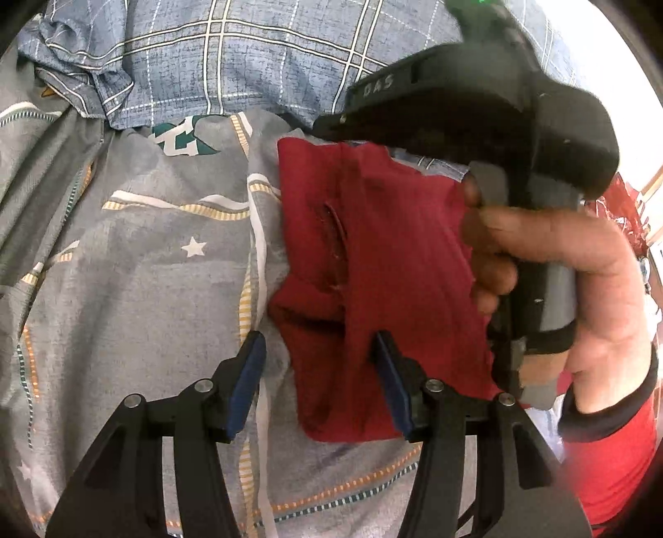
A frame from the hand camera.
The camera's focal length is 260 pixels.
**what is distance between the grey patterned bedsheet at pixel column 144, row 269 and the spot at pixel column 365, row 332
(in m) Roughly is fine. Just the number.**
0.14

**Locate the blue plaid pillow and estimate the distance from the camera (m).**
column 249, row 62, 0.18 m

